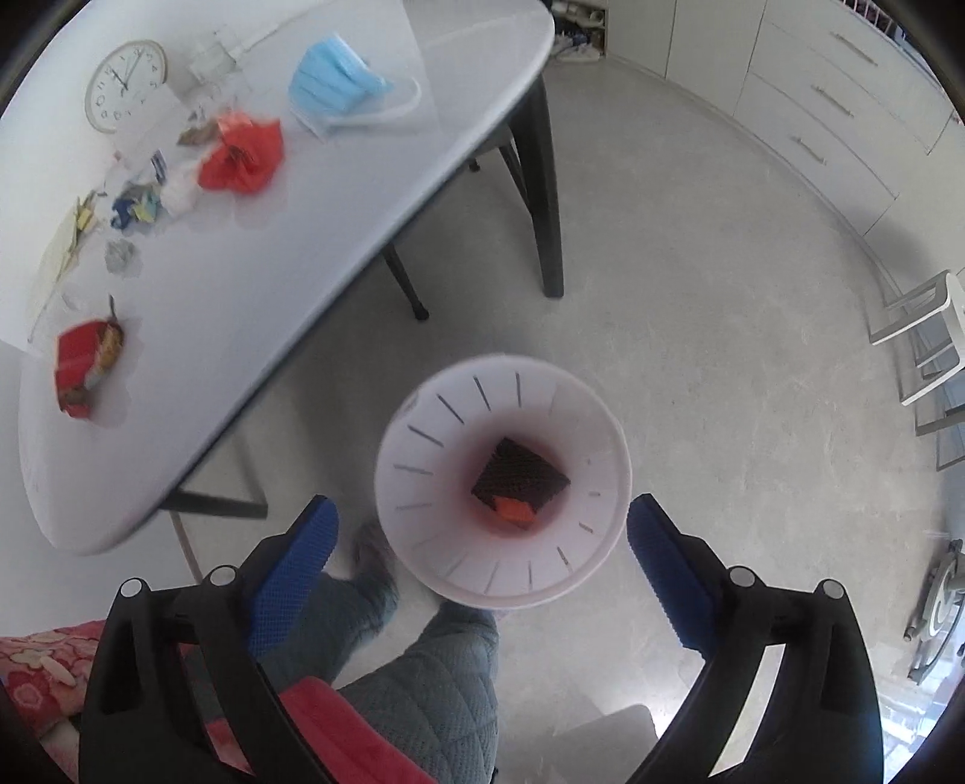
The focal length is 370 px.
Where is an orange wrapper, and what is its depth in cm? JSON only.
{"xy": [516, 512], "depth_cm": 53.6}
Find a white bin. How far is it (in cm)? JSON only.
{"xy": [423, 415], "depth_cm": 40.1}
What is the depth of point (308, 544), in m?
0.085
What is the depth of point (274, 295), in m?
0.162
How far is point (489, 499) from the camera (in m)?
0.547
